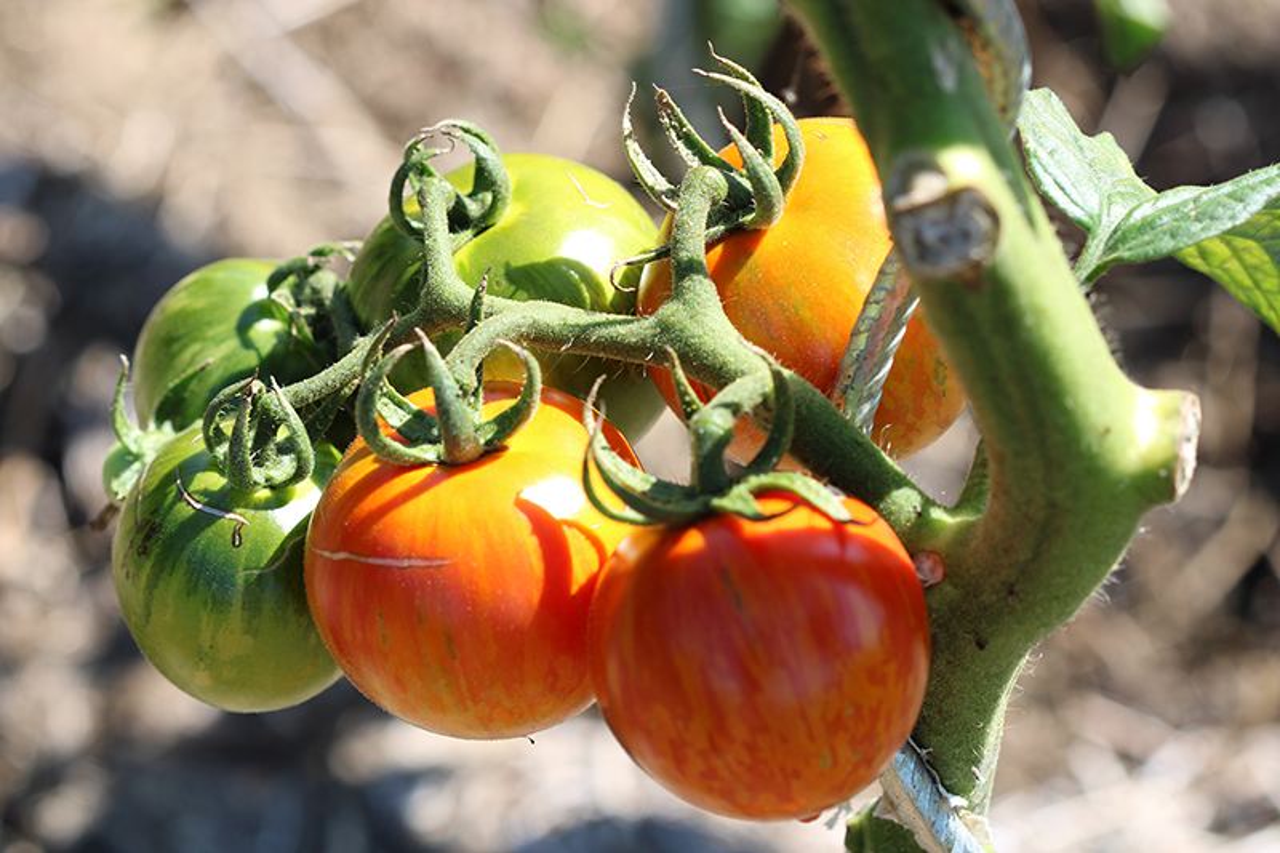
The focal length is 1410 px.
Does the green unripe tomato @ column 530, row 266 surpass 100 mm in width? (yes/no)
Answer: No
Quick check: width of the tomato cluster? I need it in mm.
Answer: 106 mm
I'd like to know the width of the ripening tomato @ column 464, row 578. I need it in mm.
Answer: 46 mm
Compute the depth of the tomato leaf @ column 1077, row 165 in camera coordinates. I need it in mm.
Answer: 214 mm
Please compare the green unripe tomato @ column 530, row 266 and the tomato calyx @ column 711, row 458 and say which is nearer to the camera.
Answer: The tomato calyx
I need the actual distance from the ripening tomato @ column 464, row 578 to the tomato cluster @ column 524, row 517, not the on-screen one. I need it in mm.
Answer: 11 mm
